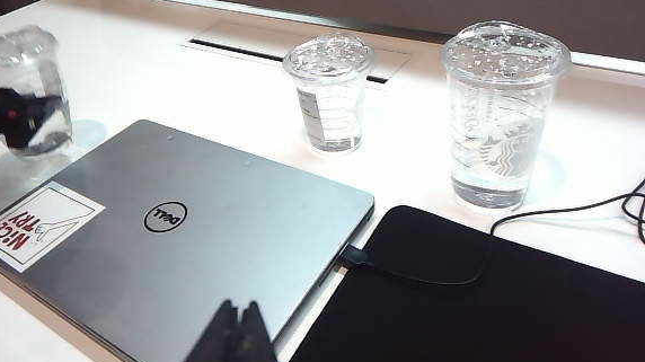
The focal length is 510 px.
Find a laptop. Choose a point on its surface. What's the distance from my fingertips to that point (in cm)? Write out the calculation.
Where the fingertips would meet: at (242, 323), depth ≈ 9.6 cm
Laptop: at (184, 232), depth ≈ 45.8 cm
Forward = object depth − fingertip depth = 45.8 − 9.6 = 36.2 cm
Right of the fingertips ≈ -8.6 cm
Down from the fingertips ≈ 6.0 cm
Straight-line distance = √(forward² + right² + down²) = √(36.2² + (-8.6)² + 6.0²) = 37.7 cm
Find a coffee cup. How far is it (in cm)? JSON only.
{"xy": [19, 86], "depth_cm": 52.0}
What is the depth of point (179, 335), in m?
0.373
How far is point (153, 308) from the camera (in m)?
0.395
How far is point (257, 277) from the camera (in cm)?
40.8
